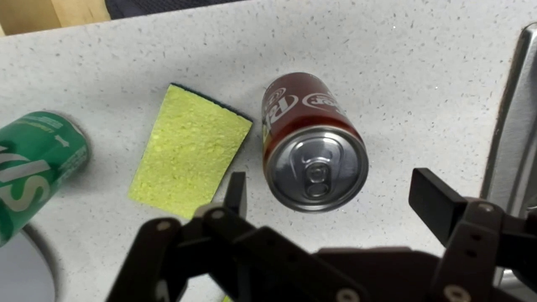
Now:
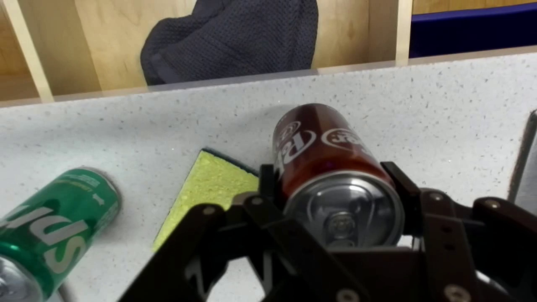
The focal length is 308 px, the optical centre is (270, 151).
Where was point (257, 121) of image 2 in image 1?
[229, 50]
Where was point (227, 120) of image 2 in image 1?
[196, 50]
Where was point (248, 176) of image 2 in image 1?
[222, 111]
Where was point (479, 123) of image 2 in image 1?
[467, 44]
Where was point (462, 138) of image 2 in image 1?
[449, 62]
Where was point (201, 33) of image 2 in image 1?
out of view
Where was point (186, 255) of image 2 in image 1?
on the gripper
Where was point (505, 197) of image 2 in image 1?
[493, 125]
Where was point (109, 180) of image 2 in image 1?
[74, 123]
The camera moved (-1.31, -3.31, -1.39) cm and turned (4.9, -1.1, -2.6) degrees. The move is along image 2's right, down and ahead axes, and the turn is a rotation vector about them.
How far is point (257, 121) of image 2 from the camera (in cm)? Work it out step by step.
Same point in image 1: (229, 50)
Lens distortion: small
Corrected for the turn = (229, 50) rotated by (-4.9, 1.1, 2.6) degrees = (240, 77)
Disparity in y = 77 - 121 = -44 px
Pixels from centre = 77 - 151 = -74 px
Depth = (focal length * move down - pixels from centre * move ahead) / disparity = (308 * (-3.31) - (-74) * (-1.39)) / (-44) = (-1019.48 - 102.86) / (-44) = -1122.34 / (-44) = 25.5 cm
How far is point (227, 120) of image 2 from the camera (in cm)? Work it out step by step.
Same point in image 1: (196, 50)
Lens distortion: small
Corrected for the turn = (196, 50) rotated by (-4.9, 1.1, 2.6) degrees = (208, 76)
Disparity in y = 76 - 120 = -44 px
Pixels from centre = 76 - 151 = -75 px
Depth = (focal length * move down - pixels from centre * move ahead) / disparity = (308 * (-3.31) - (-75) * (-1.39)) / (-44) = (-1019.48 - 104.25) / (-44) = -1123.73 / (-44) = 25.5 cm
